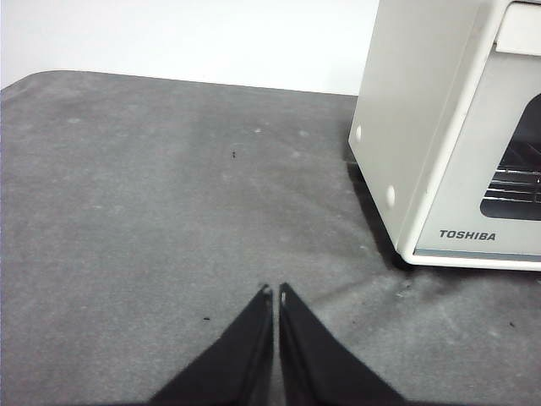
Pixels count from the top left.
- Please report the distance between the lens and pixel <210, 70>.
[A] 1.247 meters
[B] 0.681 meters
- B
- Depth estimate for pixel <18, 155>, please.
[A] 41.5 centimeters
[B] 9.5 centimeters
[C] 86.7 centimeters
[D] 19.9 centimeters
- A
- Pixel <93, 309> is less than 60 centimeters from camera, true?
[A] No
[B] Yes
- B
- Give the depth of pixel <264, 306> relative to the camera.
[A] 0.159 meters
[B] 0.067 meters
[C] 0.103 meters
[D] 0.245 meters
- C
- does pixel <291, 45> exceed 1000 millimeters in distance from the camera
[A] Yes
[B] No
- B
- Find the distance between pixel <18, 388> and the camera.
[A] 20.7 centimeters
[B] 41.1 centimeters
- A
